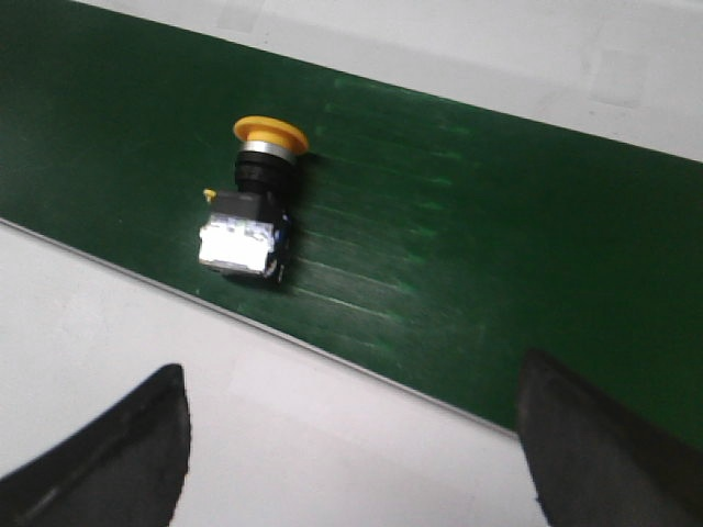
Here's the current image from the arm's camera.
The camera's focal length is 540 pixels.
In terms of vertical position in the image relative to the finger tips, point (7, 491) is further down.
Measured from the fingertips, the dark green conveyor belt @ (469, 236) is 16.8 cm away.
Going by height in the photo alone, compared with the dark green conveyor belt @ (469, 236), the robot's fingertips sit lower.
